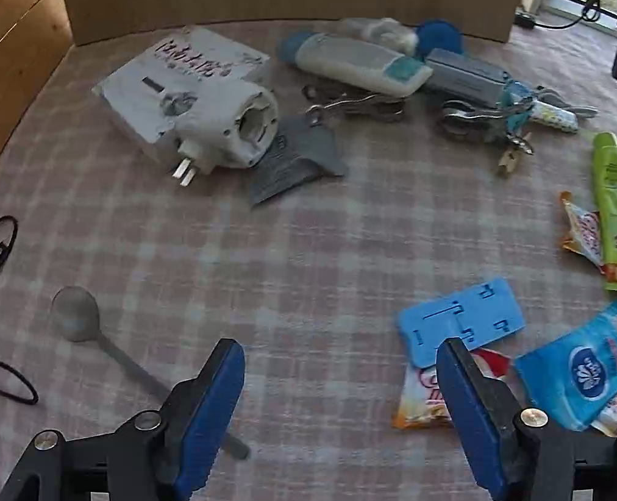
(1) Which would the camera see as farther away: the surface at (131, 291) or the surface at (429, 158)?
Solution: The surface at (429, 158).
(2) From the camera's point of view, which is nearer: the surface at (340, 88) or the surface at (133, 294)?
Solution: The surface at (133, 294).
(3) Work out how far the surface at (608, 191) is from the camera's viewpoint.
Solution: 9.1 inches.
(4) Measure the surface at (131, 291) to the surface at (534, 144), straight line.
Solution: 13.3 inches.
(5) Any idea how far the surface at (340, 88) is from the surface at (133, 294)?
Solution: 8.5 inches.
